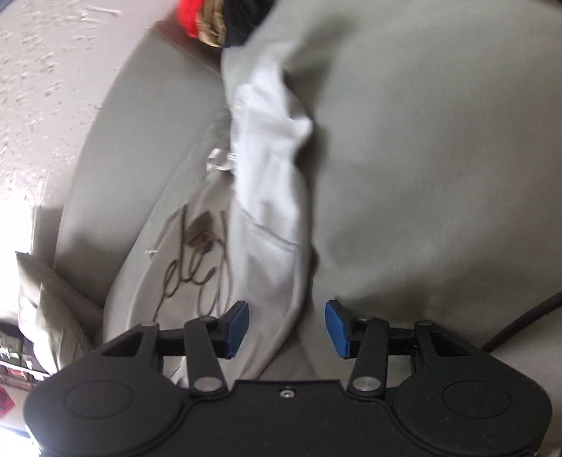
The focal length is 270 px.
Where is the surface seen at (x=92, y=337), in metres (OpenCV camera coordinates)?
(-0.752, 0.415, 0.818)

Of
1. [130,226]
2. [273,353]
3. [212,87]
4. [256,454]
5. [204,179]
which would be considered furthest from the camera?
[130,226]

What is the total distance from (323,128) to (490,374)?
16.4 cm

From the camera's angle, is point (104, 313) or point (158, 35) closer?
point (158, 35)

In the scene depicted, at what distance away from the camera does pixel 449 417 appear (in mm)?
40

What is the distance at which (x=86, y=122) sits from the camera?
23.43 inches

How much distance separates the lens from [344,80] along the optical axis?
154mm

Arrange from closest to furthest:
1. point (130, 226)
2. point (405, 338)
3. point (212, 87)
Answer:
point (405, 338) → point (212, 87) → point (130, 226)

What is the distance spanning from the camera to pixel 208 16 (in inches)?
12.69

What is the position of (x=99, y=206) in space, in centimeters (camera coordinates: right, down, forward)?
(-51.4, -7.0, 64.5)

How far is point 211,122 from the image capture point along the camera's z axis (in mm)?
505

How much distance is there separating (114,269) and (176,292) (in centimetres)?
64.0

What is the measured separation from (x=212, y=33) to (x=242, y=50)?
80 millimetres

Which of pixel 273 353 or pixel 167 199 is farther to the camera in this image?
pixel 167 199

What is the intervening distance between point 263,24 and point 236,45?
0.297 ft

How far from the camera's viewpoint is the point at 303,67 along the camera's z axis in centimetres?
19.2

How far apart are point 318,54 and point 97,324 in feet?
3.628

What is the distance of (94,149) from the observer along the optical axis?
559 millimetres

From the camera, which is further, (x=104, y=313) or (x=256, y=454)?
(x=104, y=313)

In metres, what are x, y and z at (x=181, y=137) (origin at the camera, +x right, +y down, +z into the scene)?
(-0.220, -0.203, 0.550)

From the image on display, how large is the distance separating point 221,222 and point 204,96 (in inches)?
13.32

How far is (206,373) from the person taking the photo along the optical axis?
6.2 cm

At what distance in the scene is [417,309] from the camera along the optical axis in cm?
11.2
